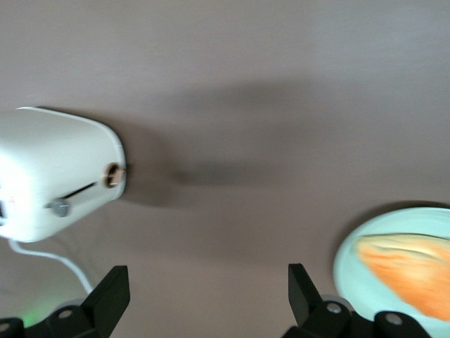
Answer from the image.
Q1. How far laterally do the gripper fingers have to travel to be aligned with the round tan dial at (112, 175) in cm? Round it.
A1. 16 centimetres to the left

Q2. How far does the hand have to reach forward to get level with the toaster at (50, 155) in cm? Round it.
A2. 17 centimetres

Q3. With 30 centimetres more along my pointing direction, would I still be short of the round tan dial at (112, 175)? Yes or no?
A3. no

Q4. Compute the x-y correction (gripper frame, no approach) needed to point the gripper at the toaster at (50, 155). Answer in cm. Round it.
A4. 20 centimetres to the left / 5 centimetres up

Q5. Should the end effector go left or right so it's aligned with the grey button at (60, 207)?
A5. left

